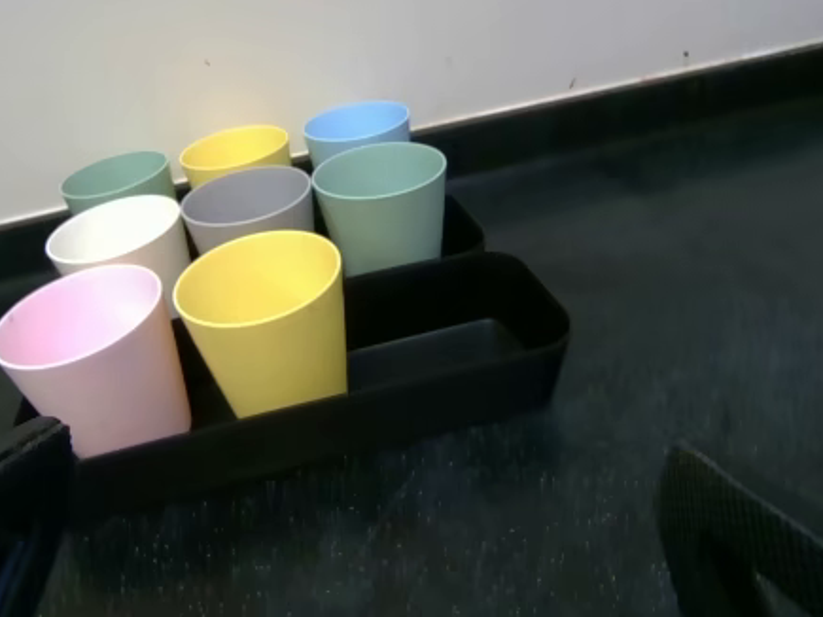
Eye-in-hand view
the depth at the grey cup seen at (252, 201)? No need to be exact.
15 inches

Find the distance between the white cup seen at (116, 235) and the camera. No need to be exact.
14 inches

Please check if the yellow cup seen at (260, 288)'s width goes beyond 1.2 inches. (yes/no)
yes

